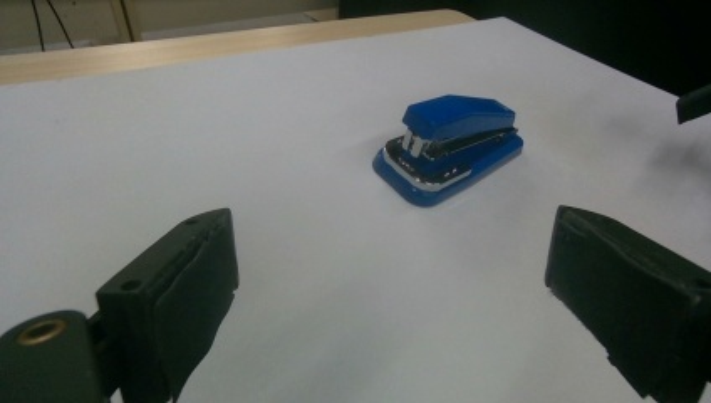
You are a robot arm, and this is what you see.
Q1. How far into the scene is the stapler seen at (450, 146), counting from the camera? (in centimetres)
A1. About 25.4 cm from the camera.

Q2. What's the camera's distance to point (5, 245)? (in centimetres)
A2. Estimated at 18.0 cm.

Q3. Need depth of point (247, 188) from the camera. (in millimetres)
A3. The depth is 232 mm.

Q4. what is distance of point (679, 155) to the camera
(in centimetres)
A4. About 35.6 cm from the camera.

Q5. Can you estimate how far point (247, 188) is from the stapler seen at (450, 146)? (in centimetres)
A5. Roughly 14.0 cm.

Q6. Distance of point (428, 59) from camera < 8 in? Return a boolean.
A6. false

